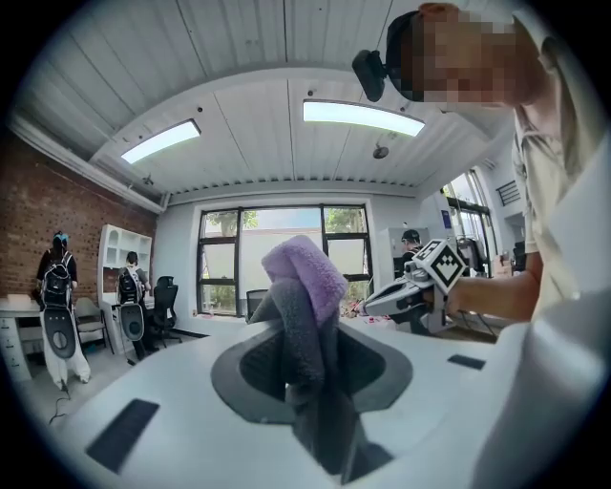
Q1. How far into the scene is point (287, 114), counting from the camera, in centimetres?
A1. 126.9

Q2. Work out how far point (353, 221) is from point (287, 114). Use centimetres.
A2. 229.7

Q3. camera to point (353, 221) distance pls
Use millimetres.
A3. 2972

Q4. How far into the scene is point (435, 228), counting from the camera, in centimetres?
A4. 235.1

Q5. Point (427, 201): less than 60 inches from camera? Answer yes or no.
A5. No

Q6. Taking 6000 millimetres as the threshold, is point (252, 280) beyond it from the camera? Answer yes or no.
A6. No

